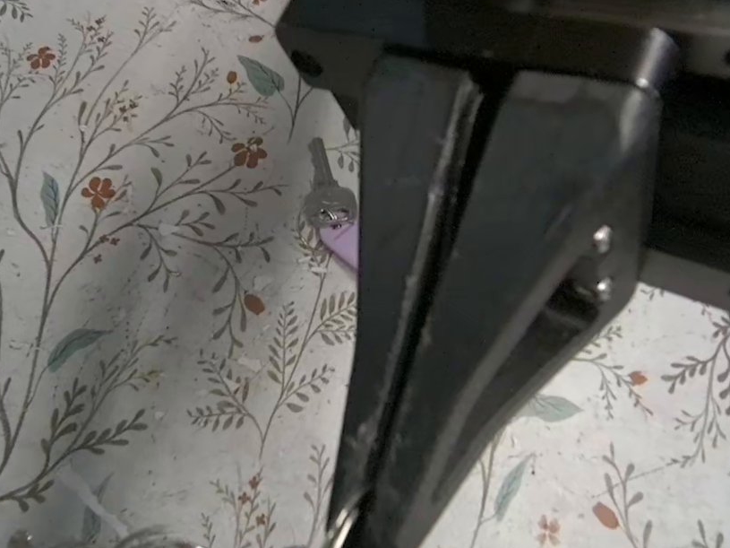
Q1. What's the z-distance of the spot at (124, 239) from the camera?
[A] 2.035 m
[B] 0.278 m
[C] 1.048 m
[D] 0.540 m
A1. B

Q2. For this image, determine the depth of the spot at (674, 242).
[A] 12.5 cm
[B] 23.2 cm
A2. A

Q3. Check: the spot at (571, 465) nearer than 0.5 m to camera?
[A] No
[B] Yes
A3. B

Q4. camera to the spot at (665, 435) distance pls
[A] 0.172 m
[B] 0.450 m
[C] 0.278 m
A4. C

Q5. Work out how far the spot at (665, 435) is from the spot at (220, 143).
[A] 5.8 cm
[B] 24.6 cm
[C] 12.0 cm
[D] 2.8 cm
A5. B

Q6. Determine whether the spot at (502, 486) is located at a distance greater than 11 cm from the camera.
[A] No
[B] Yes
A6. B

